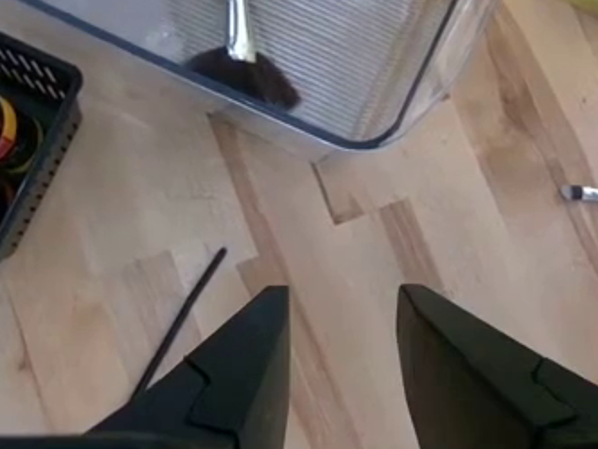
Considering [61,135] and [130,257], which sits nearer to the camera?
[61,135]

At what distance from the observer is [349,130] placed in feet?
1.065

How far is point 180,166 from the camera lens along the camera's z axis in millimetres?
321

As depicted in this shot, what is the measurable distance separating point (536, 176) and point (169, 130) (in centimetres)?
20.5

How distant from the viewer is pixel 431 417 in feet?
0.285

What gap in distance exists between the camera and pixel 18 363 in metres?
0.309

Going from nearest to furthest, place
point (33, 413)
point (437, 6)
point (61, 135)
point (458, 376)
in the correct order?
point (458, 376)
point (61, 135)
point (33, 413)
point (437, 6)

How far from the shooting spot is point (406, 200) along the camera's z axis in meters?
0.322

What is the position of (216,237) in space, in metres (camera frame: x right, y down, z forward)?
(-0.045, 0.007, 0.318)

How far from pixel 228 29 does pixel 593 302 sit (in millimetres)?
252

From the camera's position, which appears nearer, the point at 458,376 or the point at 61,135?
the point at 458,376

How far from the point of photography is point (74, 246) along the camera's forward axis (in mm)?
315

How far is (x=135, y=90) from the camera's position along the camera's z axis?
0.325m

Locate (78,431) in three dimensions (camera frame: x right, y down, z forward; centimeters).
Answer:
(-11.5, 10.8, 30.6)

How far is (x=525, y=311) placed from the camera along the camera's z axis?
31.8 cm

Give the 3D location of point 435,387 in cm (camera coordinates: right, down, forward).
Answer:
(2.0, 2.3, 8.4)

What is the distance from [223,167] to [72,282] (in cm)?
10.1

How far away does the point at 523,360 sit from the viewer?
0.074 metres

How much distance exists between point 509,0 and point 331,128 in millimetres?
129

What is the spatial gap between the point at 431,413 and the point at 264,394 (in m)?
0.028

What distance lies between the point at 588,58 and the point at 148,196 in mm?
261

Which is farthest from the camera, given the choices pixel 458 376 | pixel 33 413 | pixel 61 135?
pixel 33 413
